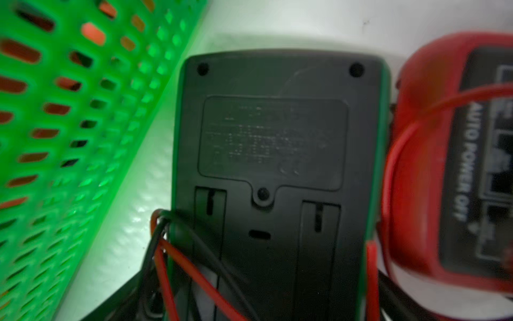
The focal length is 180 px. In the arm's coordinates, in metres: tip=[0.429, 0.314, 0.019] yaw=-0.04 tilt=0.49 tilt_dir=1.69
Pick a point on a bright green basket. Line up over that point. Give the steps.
Bright green basket: pixel (89, 56)
Going straight down, the gripper lands at: (258, 261)
Offset right in the picture ≈ -0.059 m
Offset up in the picture ≈ 0.084 m
Picture right, in the arm's axes = (cos(yaw), sin(yaw)) = (cos(-0.04), sin(-0.04)) = (0.999, -0.040)
Picture up, in the arm's axes = (-sin(yaw), cos(yaw)) = (0.040, 0.999)
Move = offset right × picture right + offset up × picture up = -0.059 × (0.999, -0.040) + 0.084 × (0.040, 0.999) = (-0.056, 0.086) m
Goal = tip + move = (0.429, 0.314) + (-0.056, 0.086) = (0.373, 0.400) m
Distance to move = √((-0.056)² + 0.086²) = 0.103 m
Lined up before moving (within 0.02 m)? 0.103 ≥ 0.02, so no
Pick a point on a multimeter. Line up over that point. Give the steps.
Multimeter: pixel (451, 235)
Going straight down, the gripper lands at: (258, 261)
Offset right in the picture ≈ 0.067 m
Offset up in the picture ≈ 0.027 m
Picture right, in the arm's axes = (cos(yaw), sin(yaw)) = (cos(-0.04), sin(-0.04)) = (0.999, -0.040)
Picture up, in the arm's axes = (-sin(yaw), cos(yaw)) = (0.040, 0.999)
Move = offset right × picture right + offset up × picture up = 0.067 × (0.999, -0.040) + 0.027 × (0.040, 0.999) = (0.068, 0.024) m
Goal = tip + move = (0.429, 0.314) + (0.068, 0.024) = (0.497, 0.338) m
Distance to move = √(0.068² + 0.024²) = 0.072 m
Lined up before moving (within 0.02 m)? 0.072 ≥ 0.02, so no
